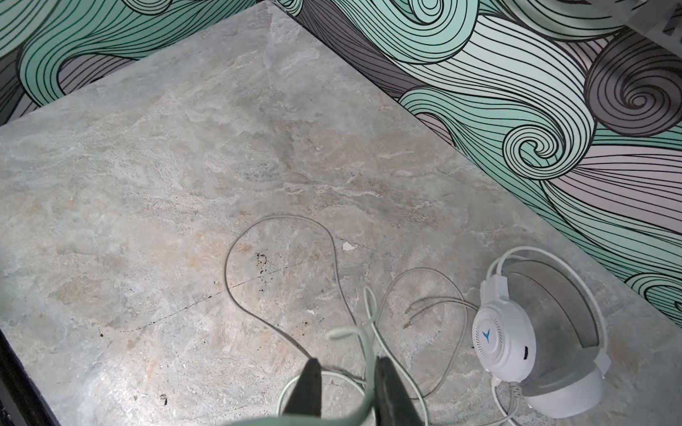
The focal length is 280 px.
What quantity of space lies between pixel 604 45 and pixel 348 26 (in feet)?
1.495

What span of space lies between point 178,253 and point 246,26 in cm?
52.0

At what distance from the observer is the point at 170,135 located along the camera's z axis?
20.42 inches

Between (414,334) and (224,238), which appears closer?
(414,334)

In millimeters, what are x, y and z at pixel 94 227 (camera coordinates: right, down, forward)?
(-375, 21, 438)

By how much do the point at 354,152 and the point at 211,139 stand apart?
26.8 cm

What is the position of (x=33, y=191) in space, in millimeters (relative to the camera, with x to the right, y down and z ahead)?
(-480, -32, 450)

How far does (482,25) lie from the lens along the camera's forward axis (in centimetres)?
44.4

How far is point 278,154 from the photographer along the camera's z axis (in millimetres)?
529

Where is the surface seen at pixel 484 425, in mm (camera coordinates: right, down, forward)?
(198, 276, 385)

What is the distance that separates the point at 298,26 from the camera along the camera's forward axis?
683 mm

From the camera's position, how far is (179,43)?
2.013 ft

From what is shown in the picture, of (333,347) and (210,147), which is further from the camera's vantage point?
(210,147)

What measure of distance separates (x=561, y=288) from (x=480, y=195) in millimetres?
201

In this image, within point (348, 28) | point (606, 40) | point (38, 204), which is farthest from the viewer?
point (348, 28)

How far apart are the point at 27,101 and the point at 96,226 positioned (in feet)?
1.052

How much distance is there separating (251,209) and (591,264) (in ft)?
2.032

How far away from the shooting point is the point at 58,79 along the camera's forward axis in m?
0.554

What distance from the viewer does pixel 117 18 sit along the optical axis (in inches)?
22.05

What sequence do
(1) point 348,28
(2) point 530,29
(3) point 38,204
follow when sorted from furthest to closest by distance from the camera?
(1) point 348,28
(3) point 38,204
(2) point 530,29

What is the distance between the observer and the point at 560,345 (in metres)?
0.443

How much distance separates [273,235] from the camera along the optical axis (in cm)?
46.4
